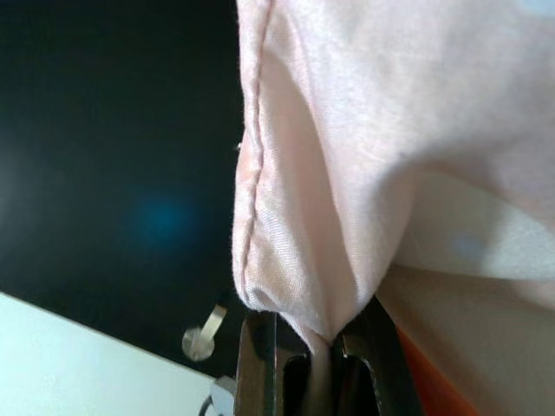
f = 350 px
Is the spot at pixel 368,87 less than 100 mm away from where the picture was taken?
Yep.
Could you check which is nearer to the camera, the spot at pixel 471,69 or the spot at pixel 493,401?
The spot at pixel 471,69 is nearer.
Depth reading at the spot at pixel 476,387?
Depth: 89 mm.
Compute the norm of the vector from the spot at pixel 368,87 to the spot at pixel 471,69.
I get 22 mm.
